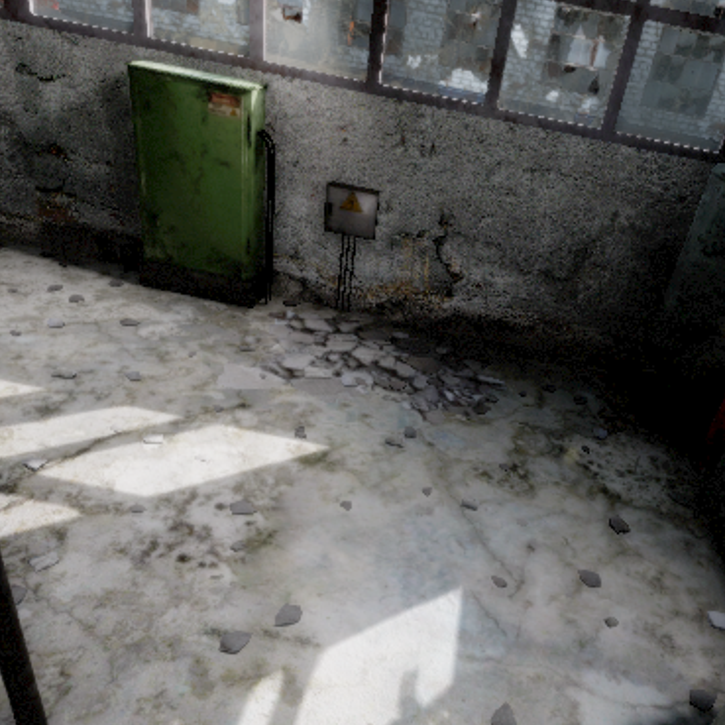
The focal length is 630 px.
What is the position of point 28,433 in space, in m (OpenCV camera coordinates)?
(-2.69, 0.62, 5.57)

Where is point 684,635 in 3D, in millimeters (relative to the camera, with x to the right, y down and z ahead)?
(2324, 1973, 4124)

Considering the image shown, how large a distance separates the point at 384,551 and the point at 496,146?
15.6 feet

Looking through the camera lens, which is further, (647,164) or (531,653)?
(647,164)

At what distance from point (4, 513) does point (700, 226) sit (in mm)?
6375

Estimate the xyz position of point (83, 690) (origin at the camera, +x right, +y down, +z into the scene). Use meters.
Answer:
(-1.51, 1.83, 3.58)

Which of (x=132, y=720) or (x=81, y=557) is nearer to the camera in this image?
(x=132, y=720)

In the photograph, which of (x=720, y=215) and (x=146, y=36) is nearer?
(x=720, y=215)

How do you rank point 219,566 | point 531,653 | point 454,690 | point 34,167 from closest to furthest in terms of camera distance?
point 454,690 < point 531,653 < point 219,566 < point 34,167

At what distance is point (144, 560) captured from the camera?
4431mm

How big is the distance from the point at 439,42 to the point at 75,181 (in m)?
23.7

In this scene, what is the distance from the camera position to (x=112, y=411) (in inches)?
234

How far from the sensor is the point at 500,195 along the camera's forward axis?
7.34 m

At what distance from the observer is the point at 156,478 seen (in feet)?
17.0

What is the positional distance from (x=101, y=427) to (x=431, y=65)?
27.0 metres

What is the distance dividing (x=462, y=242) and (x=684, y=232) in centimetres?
260

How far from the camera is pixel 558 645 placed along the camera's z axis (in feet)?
13.1

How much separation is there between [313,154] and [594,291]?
3.74 meters

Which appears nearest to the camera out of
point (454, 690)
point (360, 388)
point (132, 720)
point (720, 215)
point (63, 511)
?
point (132, 720)

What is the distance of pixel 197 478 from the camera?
5235 millimetres

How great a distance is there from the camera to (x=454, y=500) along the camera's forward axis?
17.2ft

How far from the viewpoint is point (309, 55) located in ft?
92.3

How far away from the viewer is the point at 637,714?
3574 mm
